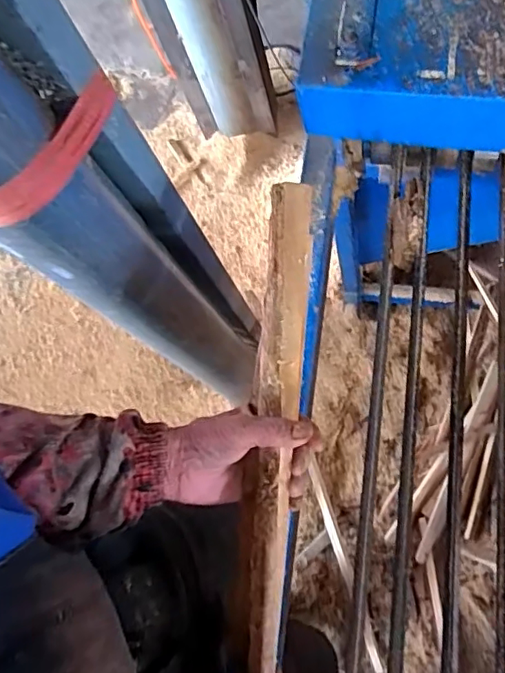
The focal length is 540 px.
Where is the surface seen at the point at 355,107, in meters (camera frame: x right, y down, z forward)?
(0.100, -0.220, 0.481)

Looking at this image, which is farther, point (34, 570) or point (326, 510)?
point (326, 510)

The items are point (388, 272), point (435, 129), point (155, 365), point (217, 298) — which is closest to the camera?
point (435, 129)

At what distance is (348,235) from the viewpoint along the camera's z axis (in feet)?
3.122

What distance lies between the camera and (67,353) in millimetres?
1607

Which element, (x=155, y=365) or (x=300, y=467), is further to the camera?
(x=155, y=365)

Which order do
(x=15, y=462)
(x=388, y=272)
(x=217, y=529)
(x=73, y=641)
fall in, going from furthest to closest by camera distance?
(x=217, y=529), (x=388, y=272), (x=15, y=462), (x=73, y=641)

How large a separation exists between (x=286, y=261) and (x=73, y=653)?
324 millimetres

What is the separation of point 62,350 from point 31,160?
4.098ft

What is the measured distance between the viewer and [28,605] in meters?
0.335

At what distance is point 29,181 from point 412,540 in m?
1.128

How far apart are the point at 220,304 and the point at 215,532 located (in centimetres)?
42.4

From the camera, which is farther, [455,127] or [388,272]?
[388,272]

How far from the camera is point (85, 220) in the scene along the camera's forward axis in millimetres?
505

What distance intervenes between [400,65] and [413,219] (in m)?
0.162

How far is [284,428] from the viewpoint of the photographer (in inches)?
17.94

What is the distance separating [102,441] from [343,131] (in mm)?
360

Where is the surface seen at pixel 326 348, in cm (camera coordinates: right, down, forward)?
(19.4, 2.2, 131.6)

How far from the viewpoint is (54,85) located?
1.432 feet

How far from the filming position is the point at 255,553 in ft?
1.515

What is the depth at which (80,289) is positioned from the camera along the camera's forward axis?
23.31 inches

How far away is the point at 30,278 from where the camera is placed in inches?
66.08

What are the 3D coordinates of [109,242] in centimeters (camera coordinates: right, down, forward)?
(-13.3, -9.7, 54.9)
